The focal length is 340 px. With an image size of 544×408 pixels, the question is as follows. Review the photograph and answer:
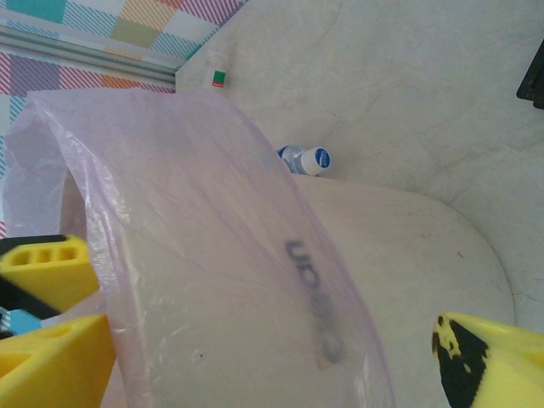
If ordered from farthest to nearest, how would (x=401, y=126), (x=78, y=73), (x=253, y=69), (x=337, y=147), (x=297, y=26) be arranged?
(x=78, y=73) > (x=253, y=69) > (x=297, y=26) > (x=337, y=147) > (x=401, y=126)

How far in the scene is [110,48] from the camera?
762mm

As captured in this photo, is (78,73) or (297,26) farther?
(78,73)

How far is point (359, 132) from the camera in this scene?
395 mm

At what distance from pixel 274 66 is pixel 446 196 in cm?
33.7

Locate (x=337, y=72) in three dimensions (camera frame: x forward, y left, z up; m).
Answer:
(0.422, -0.088, 0.168)

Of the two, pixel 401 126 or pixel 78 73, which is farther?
pixel 78 73

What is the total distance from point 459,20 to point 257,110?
1.051 feet

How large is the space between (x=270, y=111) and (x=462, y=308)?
407mm

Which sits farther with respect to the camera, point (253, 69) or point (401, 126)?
point (253, 69)

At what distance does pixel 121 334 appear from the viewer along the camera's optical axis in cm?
7.9

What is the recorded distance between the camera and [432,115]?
32.5 centimetres

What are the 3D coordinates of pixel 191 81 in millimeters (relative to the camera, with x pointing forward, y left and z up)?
(771, 177, 287)

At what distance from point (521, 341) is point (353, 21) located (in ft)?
1.370

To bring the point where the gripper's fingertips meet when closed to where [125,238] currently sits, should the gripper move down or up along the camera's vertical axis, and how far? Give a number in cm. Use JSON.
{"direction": "up", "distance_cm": 2.6}

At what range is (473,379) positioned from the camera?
0.076 metres

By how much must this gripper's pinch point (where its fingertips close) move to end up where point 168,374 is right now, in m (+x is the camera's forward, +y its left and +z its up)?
(-0.016, 0.025, -0.004)

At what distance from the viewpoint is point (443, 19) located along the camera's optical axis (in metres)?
0.316

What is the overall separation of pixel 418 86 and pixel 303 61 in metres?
0.187

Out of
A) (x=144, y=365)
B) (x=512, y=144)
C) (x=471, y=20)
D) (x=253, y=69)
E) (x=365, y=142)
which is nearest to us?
(x=144, y=365)

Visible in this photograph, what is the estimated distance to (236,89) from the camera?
2.010ft

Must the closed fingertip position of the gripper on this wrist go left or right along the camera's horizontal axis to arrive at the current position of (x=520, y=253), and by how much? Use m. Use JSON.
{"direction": "right", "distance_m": 0.203}

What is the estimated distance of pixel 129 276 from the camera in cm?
8.4

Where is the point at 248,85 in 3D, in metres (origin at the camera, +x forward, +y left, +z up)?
(0.581, 0.034, 0.209)

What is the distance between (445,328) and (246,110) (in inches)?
21.41

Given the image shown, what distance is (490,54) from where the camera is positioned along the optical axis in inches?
11.21

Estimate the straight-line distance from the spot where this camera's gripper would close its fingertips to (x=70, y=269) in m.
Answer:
0.159
